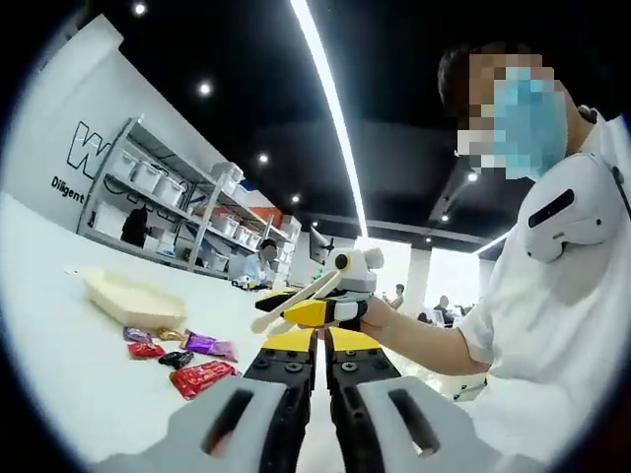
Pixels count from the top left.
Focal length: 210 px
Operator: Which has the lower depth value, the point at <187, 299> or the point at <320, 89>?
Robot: the point at <187, 299>
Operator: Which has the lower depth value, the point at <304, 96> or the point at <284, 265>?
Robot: the point at <304, 96>
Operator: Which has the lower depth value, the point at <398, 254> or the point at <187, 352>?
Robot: the point at <187, 352>
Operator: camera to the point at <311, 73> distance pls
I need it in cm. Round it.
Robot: 169 cm
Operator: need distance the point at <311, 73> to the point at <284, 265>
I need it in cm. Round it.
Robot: 398 cm
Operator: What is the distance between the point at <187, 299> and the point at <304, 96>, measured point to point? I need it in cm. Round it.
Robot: 239 cm
